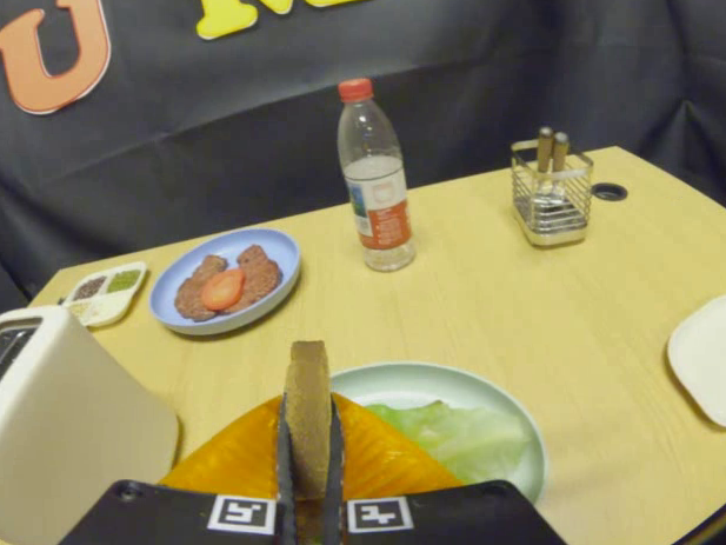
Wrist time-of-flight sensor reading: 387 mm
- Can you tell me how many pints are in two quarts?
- Four pints
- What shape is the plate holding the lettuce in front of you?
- Round
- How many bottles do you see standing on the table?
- There is one bottle on the table.
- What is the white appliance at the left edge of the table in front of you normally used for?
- It is normally used for toasting slices of bread.
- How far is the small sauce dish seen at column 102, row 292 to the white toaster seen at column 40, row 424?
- 0.441 m
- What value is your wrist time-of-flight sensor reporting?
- The wrist time-of-flight sensor is reporting 387 mm.
